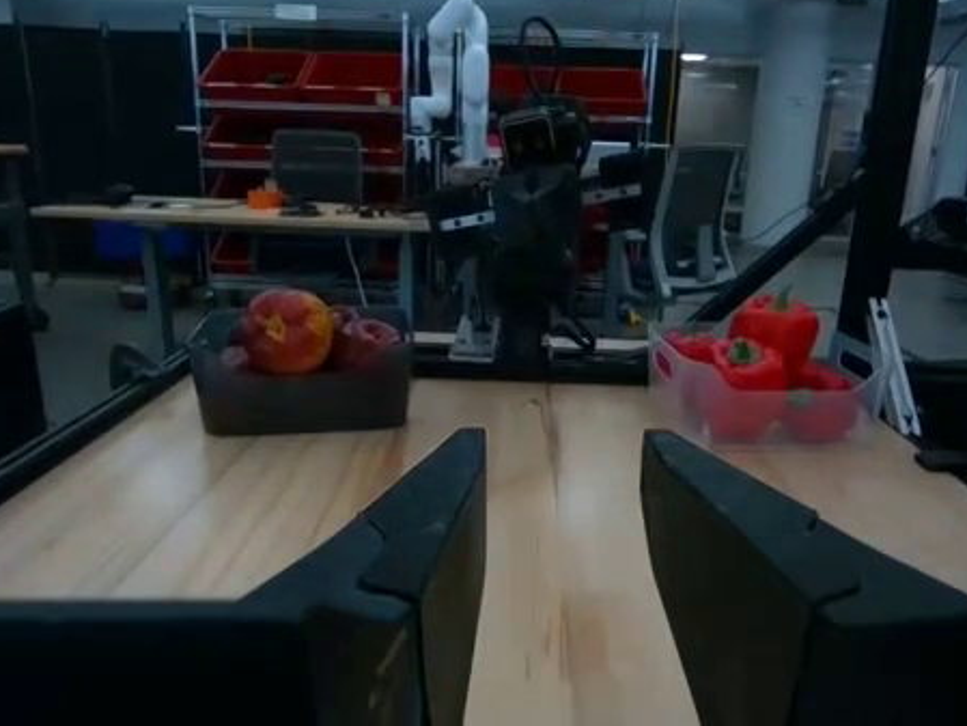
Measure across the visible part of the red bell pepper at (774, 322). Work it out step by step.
True span ≈ 7.0 cm
Opposite edges: (744, 304), (813, 345)
Span in pixels = √((813 - 744)² + (345 - 304)²) = 80 px
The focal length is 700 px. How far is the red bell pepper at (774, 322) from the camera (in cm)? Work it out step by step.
Distance from the camera = focal length × true span / span in pixels = 700 × 7.0 / 80 = 61.2 cm
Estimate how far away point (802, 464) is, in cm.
58.5
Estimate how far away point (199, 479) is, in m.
0.527
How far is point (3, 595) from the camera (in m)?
0.385
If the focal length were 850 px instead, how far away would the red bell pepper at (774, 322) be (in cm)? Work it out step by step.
Distance from the camera = focal length × true span / span in pixels = 850 × 7.0 / 80 = 74.4 cm
